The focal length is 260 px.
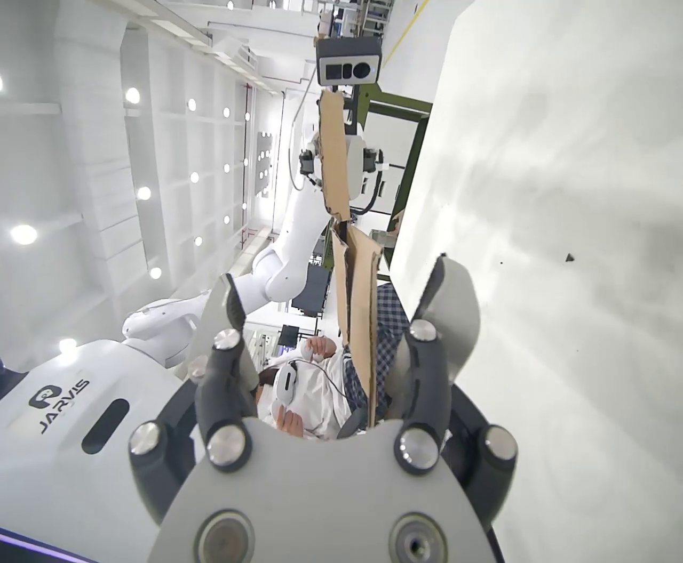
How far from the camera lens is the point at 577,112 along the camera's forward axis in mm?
208

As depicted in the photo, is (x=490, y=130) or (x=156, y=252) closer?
(x=490, y=130)

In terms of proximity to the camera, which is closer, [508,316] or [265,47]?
[508,316]

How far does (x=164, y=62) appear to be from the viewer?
360.1cm

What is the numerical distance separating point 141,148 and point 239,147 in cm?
266.4

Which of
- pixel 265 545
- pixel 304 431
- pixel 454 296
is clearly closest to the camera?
pixel 265 545

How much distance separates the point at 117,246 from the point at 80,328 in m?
1.24

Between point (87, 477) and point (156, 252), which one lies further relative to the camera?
point (156, 252)

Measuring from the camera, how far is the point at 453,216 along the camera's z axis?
411mm

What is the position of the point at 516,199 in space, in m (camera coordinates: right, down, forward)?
(0.203, -0.082, 0.278)

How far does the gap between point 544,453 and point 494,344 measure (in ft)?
0.37

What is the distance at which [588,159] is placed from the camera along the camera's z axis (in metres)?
0.20

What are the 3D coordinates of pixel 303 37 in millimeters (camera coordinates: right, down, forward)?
(-537, -3693, 3771)

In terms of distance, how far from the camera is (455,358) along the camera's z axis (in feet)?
0.27

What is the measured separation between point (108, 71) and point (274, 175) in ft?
11.98

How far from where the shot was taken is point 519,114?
28.3 centimetres

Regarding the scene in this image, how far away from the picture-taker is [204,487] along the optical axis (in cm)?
4.9

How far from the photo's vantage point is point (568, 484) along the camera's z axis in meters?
0.17

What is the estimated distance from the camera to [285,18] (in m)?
3.53

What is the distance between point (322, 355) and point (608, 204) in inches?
37.36

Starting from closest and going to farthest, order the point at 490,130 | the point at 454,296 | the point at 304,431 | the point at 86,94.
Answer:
the point at 454,296 → the point at 490,130 → the point at 304,431 → the point at 86,94

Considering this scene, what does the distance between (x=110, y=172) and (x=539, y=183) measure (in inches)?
187.90

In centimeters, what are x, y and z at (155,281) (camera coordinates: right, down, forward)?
(-321.2, 17.8, 432.9)
